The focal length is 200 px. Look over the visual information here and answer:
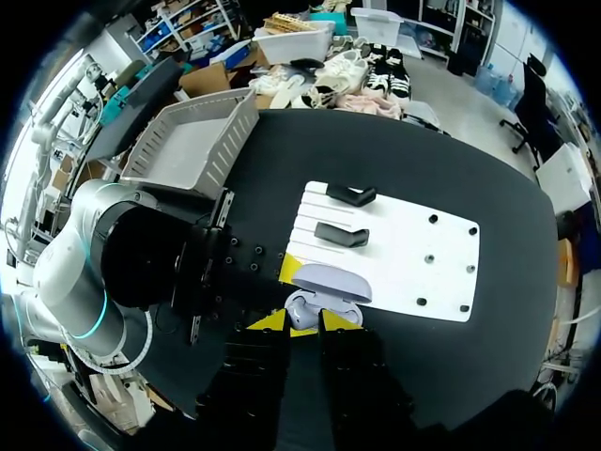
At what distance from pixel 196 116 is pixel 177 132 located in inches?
3.62

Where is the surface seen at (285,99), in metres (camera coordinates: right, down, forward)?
(-0.082, -0.569, 0.680)

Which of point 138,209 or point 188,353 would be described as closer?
point 138,209

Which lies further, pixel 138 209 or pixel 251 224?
pixel 251 224

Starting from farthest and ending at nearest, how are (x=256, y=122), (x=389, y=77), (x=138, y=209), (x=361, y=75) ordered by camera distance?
(x=361, y=75) > (x=389, y=77) > (x=256, y=122) > (x=138, y=209)

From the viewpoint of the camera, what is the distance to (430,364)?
0.672ft

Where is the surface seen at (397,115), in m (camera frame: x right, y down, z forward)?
(0.306, -0.397, 0.511)

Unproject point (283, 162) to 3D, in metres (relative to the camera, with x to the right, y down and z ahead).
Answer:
(-0.038, -0.130, 0.330)

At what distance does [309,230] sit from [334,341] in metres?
0.209

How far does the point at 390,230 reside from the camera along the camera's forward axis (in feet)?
0.854

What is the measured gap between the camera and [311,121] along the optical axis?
34.8cm

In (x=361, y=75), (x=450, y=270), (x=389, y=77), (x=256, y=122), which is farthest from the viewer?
(x=361, y=75)

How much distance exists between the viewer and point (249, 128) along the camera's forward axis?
357mm

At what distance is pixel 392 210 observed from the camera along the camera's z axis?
0.267 metres

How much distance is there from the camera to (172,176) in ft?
1.258

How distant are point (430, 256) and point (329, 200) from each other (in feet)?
0.549

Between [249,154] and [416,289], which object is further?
[249,154]

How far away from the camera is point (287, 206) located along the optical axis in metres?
0.305

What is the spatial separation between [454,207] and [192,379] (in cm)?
55.5

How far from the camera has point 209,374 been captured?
0.830 ft

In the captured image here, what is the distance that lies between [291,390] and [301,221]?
259mm

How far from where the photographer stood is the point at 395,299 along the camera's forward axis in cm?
23.6

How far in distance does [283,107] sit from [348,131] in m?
0.520
